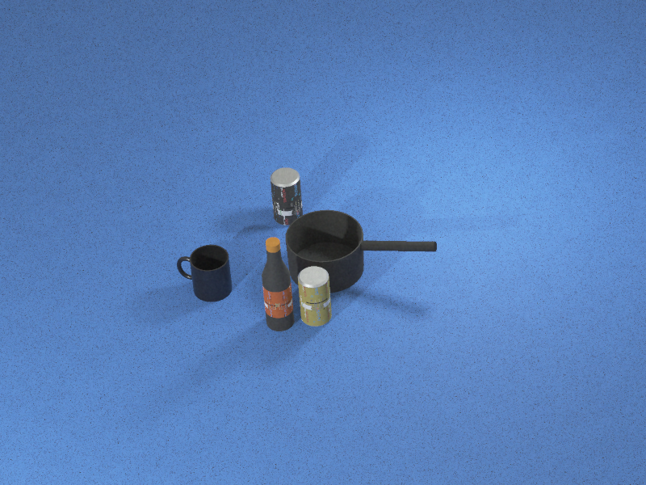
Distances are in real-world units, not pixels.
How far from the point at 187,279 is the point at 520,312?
0.736 meters

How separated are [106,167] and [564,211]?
3.514 ft

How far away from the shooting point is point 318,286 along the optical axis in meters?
4.800

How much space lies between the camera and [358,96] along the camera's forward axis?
5460mm

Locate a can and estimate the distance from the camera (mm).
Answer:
[314, 296], 4816 mm

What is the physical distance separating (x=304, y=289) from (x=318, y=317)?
0.081m

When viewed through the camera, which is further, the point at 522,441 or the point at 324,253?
the point at 324,253

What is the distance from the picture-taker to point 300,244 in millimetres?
5047

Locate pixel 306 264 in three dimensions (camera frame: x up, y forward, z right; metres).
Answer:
(-0.048, 4.909, -0.036)

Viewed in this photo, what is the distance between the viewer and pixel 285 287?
4.799 metres

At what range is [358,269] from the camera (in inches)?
195.28

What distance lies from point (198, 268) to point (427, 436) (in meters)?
0.650

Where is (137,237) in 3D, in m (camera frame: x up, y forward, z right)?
(0.012, 5.128, -0.417)

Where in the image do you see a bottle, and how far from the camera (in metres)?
(277, 288), 4.793 metres

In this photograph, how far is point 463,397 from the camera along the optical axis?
470.1cm

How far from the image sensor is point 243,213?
16.951 feet

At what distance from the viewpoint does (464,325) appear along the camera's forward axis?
4858mm

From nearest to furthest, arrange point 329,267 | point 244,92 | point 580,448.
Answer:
point 580,448 < point 329,267 < point 244,92

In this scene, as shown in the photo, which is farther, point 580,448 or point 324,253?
point 324,253
